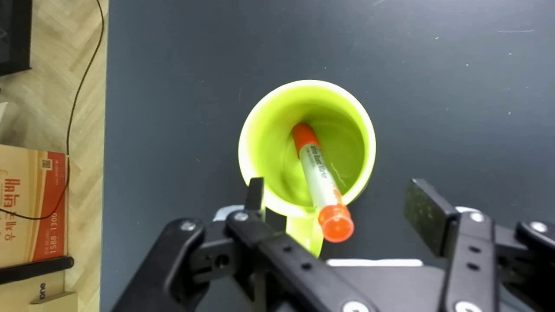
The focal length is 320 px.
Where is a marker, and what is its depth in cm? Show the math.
Pixel: (318, 173)
Endpoints: (308, 187), (333, 178)
Apparent size = sqrt((333 - 308)^2 + (187 - 178)^2) = 27 px
Actual size ≈ 1.6 cm
Depth = focal length * actual size / apparent size = 320 * 1.6 / 27 = 19.0 cm
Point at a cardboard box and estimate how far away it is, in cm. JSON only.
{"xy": [30, 208], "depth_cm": 116.4}
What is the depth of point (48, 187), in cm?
123.6
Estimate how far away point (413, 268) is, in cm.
9.6
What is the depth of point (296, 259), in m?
0.089
